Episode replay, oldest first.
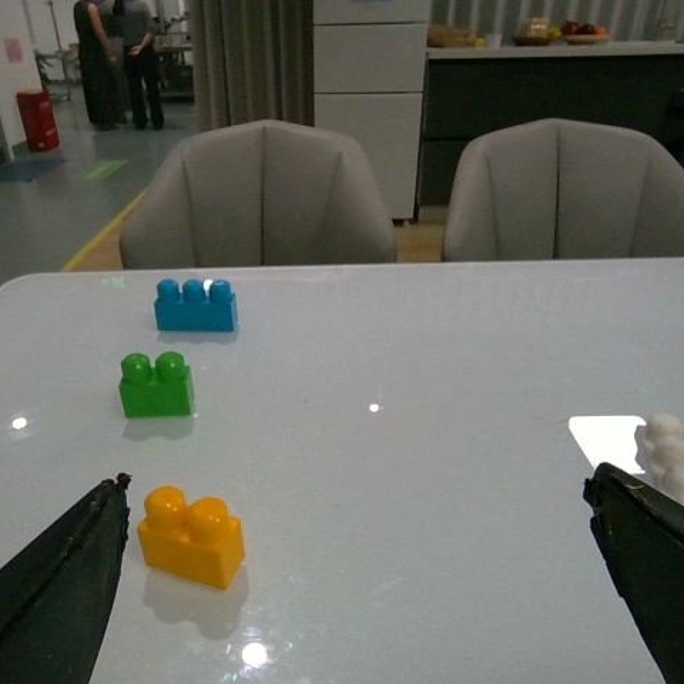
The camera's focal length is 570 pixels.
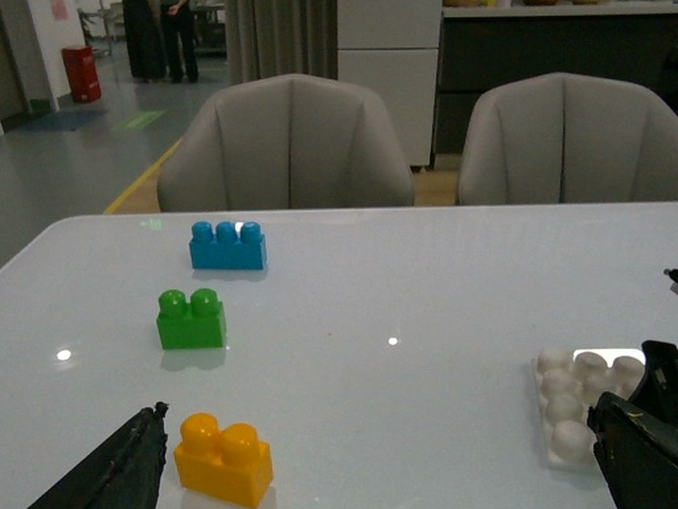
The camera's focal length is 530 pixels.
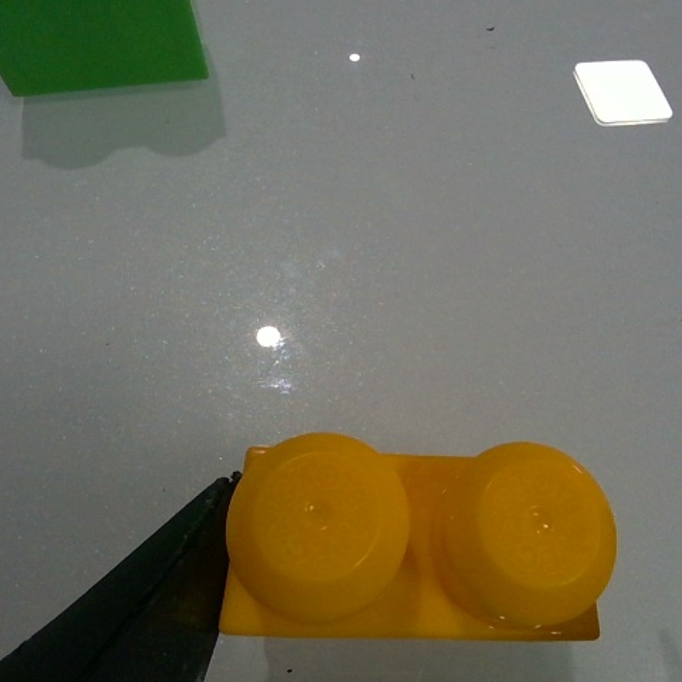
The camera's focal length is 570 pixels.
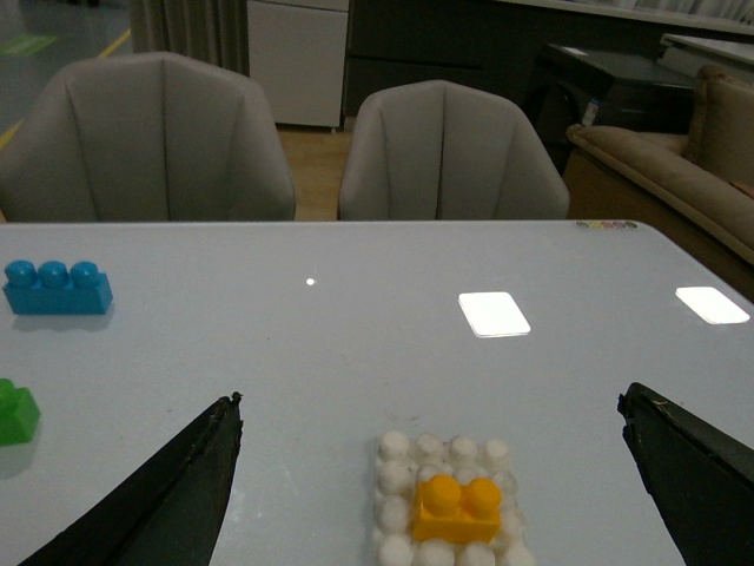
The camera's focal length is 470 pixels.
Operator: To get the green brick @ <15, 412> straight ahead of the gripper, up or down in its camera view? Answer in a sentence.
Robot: Move the hand down.
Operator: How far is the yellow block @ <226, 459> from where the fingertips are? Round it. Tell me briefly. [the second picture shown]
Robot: 29 centimeters, roughly.
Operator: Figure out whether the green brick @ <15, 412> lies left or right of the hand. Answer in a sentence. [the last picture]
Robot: I'd say left.
